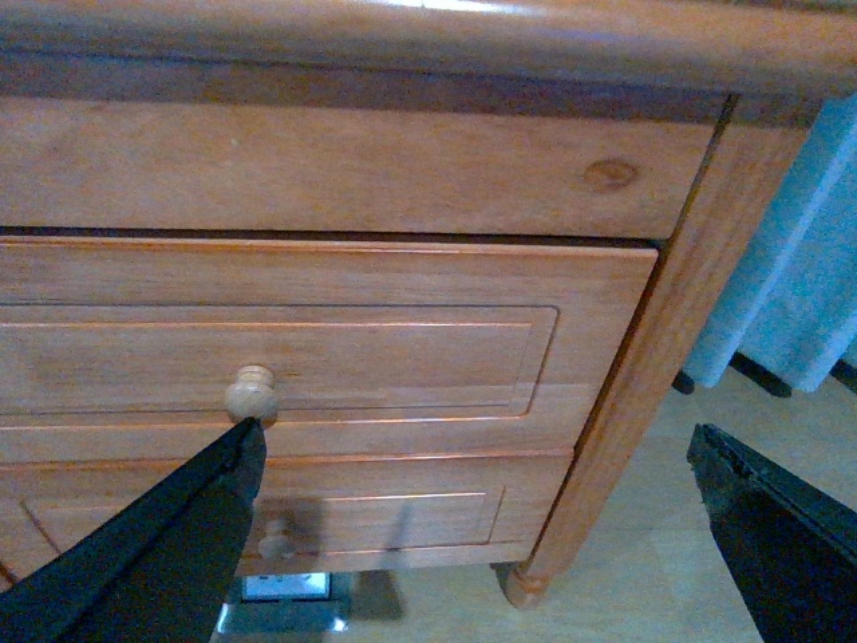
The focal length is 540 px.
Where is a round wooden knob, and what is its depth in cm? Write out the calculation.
Pixel: (251, 391)
Endpoints: (225, 395), (277, 395)
Apparent span = 277 - 225 = 52 px
True span ≈ 2.4 cm
Distance = focal length * true span / apparent span = 540 * 2.4 / 52 = 24.9 cm
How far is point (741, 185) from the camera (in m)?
0.22
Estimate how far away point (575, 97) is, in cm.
19.0
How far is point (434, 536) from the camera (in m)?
0.39
